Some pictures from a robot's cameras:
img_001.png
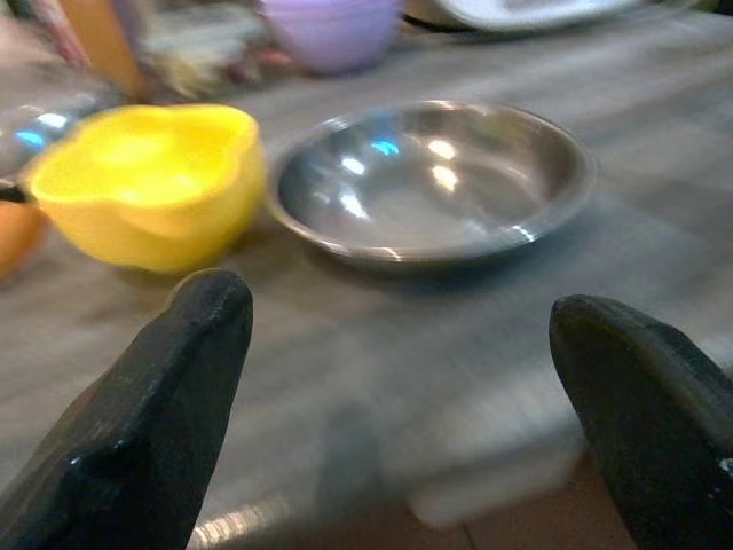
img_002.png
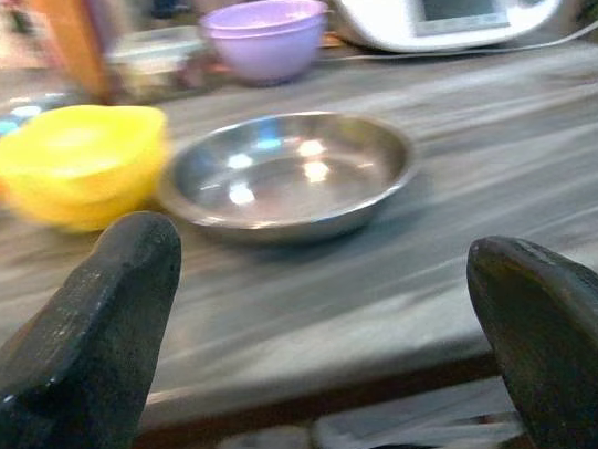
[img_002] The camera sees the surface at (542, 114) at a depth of 375 mm.
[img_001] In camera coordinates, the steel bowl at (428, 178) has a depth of 263 mm.
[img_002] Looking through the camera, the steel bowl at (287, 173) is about 316 mm away.
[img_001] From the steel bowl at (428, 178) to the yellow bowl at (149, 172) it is 157 mm.
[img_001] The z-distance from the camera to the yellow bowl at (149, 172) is 259 mm.
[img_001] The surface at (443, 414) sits 158 mm from the camera.
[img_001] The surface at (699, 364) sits 69 mm from the camera.
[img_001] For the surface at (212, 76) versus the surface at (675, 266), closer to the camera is the surface at (675, 266).
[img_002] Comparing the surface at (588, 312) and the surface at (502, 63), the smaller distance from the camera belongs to the surface at (588, 312).
